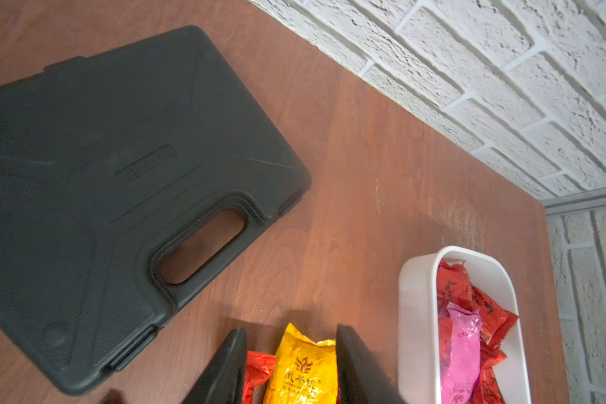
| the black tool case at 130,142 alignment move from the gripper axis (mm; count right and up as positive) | (-125, 48) |
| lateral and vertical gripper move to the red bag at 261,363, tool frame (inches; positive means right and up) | (-1.2, -5.0) |
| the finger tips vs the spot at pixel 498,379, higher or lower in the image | higher |
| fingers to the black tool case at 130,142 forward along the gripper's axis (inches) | 4.6 |
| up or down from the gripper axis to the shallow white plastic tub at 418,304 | down |
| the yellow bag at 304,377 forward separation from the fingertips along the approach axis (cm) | 6.0 |
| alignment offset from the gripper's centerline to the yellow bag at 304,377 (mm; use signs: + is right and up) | (10, -141) |
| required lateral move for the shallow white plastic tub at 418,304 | right |
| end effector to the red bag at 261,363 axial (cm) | 6.3 |
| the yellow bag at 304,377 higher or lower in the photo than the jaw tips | lower |
